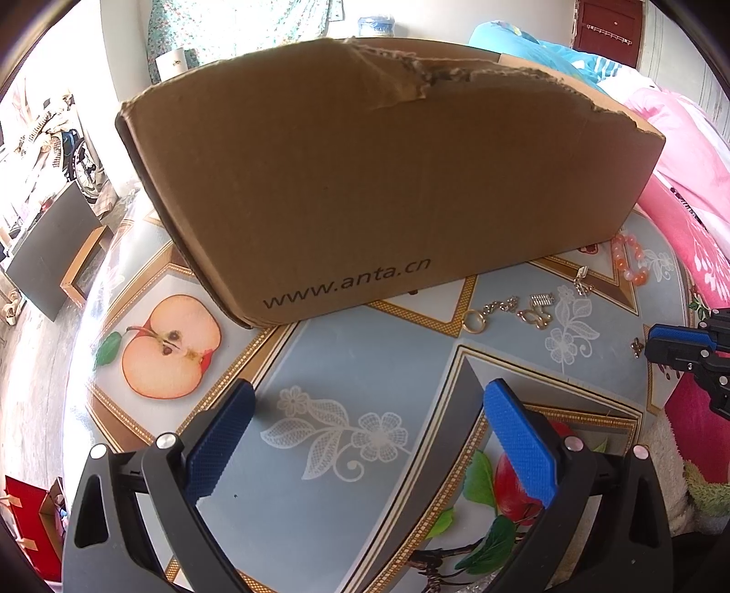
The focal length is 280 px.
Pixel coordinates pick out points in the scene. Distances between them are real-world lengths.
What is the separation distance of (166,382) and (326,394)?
0.280ft

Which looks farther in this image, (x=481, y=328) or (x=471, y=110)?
(x=481, y=328)

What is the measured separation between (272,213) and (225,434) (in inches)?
2.95

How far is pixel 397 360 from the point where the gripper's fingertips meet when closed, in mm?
20

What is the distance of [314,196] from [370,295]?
0.064 m

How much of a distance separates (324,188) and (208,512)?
134mm

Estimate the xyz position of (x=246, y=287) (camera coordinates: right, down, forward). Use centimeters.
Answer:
(-4.7, -0.8, 10.3)

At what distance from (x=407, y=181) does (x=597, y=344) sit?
142 mm

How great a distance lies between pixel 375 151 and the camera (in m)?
0.072

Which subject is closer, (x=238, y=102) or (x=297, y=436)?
(x=238, y=102)

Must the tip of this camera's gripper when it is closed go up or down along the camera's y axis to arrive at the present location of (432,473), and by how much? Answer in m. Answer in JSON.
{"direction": "down", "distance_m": 0.031}

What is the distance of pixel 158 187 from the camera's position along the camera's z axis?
0.057 m

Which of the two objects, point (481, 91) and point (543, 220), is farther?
point (543, 220)

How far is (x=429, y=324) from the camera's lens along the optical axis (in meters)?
0.132

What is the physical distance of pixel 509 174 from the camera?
91 millimetres

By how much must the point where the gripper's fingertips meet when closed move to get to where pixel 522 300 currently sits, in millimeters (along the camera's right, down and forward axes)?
(87, -39, 9)

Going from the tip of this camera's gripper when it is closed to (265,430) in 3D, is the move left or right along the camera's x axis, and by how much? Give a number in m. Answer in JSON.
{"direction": "left", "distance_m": 0.042}

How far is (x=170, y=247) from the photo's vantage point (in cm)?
16.7

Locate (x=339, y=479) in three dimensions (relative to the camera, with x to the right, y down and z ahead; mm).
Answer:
(-10, 67, 94)

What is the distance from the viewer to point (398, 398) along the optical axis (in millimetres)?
113

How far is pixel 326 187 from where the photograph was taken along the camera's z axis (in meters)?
0.078

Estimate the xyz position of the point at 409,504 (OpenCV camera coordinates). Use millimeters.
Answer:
(17, 76, 88)

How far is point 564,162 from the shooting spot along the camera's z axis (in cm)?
8.9

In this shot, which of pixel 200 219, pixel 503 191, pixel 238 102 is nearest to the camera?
pixel 238 102

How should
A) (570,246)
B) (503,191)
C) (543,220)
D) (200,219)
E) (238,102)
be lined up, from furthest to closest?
1. (570,246)
2. (543,220)
3. (503,191)
4. (200,219)
5. (238,102)

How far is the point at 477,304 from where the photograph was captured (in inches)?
5.44

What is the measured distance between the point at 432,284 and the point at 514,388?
0.220ft
